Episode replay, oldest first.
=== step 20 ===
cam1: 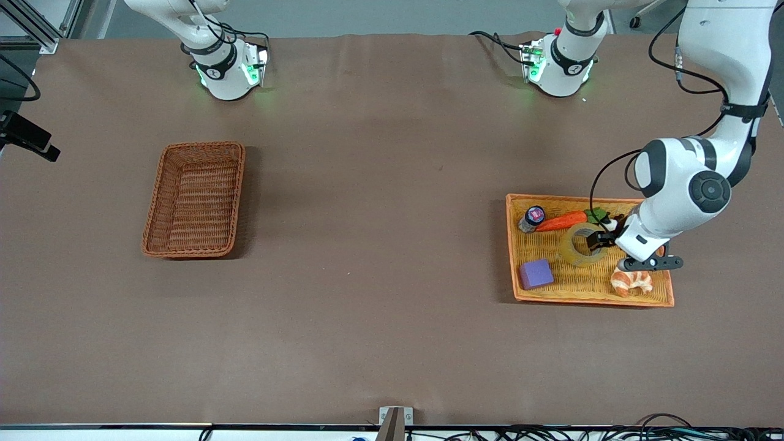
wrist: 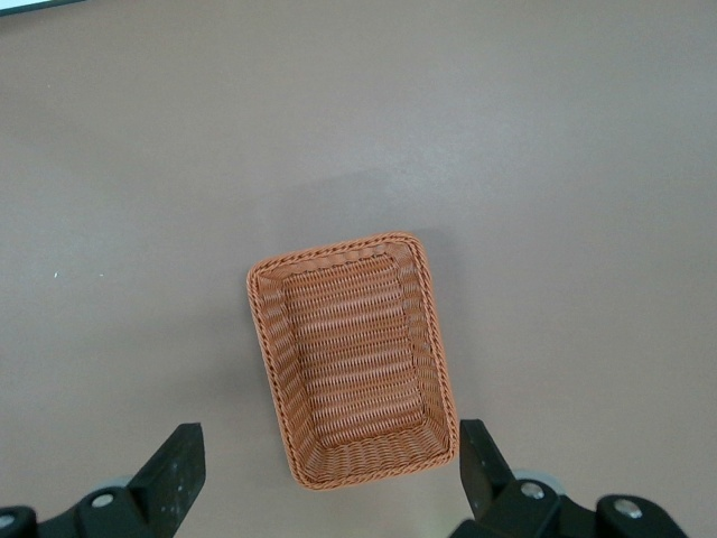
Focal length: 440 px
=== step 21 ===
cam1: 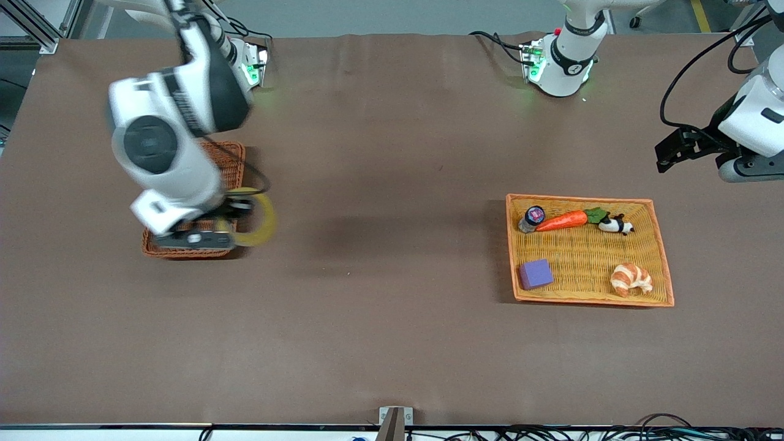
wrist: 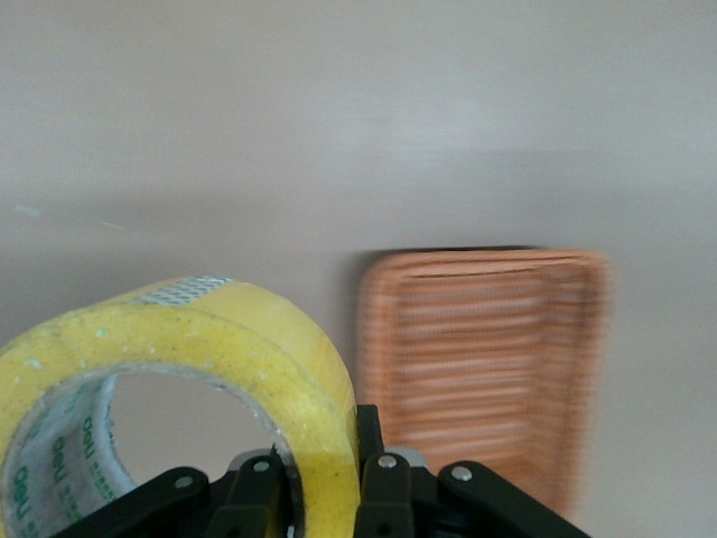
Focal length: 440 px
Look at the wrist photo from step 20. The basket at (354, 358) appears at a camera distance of 66 centimeters.
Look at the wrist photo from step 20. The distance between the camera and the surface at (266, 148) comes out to 62 centimeters.
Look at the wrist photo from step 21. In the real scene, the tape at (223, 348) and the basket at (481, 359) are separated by 43 centimeters, point to point.
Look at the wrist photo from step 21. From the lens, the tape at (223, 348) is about 10 centimeters away.
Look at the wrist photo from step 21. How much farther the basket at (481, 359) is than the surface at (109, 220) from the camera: 10 centimeters.
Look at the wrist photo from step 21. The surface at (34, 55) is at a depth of 35 centimeters.
